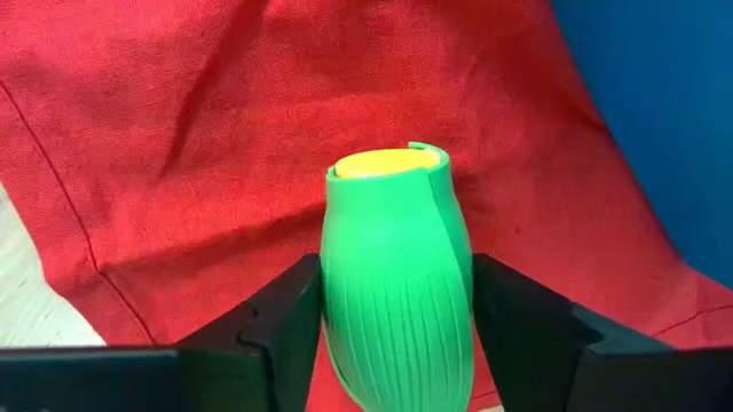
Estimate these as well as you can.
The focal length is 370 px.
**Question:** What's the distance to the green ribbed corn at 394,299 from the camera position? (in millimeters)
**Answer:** about 91 mm

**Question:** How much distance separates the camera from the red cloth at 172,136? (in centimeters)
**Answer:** about 10.9 cm

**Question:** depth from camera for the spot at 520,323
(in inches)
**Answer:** about 3.0 in

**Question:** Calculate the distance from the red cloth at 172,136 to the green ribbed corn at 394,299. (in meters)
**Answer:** about 0.079 m

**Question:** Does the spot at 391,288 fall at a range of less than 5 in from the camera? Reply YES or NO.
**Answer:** YES

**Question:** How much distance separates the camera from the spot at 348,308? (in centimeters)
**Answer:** about 9.4 cm

